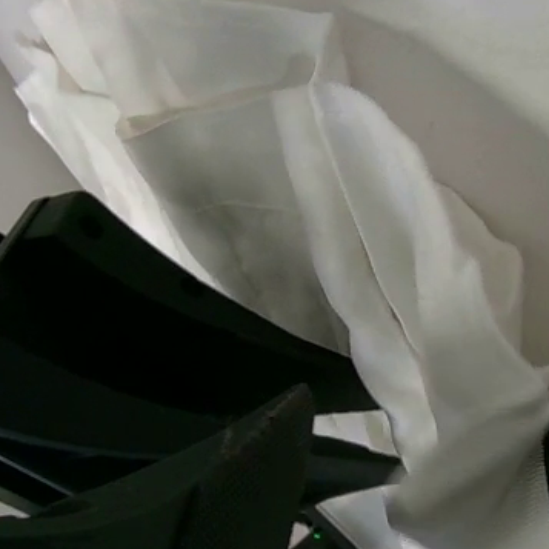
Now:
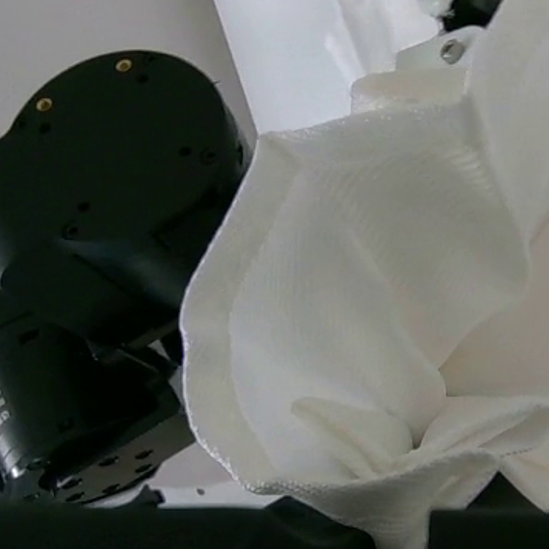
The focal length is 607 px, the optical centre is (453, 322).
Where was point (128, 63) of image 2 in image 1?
moved
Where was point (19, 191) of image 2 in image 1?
moved
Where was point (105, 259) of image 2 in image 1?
moved
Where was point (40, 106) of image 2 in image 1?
moved
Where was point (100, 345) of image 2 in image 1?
moved
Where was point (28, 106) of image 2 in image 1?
moved
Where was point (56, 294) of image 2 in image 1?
moved
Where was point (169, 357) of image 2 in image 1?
out of view
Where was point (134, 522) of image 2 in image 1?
on the gripper
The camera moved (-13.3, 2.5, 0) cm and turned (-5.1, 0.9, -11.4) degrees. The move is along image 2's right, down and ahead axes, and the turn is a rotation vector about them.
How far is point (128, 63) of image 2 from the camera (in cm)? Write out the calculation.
In image 1: it moved, so can't triangulate
Estimated depth ≈ 15.8 cm
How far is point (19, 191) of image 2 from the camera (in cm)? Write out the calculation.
In image 1: it moved, so can't triangulate
Estimated depth ≈ 14.9 cm
